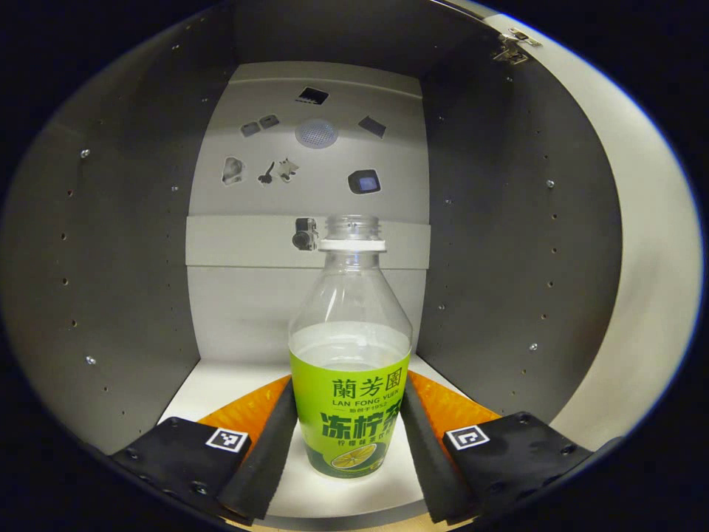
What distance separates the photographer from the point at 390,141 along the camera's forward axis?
308mm

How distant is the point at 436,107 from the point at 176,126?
37.2 centimetres

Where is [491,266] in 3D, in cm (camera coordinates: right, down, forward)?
(14.5, 0.0, 21.9)

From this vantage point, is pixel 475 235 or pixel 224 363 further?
pixel 224 363

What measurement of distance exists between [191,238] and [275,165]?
0.523 ft

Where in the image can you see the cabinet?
[120, 296]

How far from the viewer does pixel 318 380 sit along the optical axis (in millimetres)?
93

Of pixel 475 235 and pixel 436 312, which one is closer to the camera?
pixel 475 235

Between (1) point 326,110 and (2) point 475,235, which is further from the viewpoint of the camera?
(1) point 326,110

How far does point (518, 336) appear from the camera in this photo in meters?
0.17

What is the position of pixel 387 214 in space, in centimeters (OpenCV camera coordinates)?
(4.6, -8.1, 31.8)

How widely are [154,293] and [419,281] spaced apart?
0.35 m

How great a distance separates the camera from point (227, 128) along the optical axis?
0.833ft

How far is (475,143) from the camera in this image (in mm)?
220

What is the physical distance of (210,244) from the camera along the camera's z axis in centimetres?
26.9

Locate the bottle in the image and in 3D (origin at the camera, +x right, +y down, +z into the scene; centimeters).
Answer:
(350, 369), at (-0.1, 4.9, 9.0)

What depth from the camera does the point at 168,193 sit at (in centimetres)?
20.3

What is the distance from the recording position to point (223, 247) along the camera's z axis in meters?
0.27

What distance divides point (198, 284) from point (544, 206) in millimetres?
409
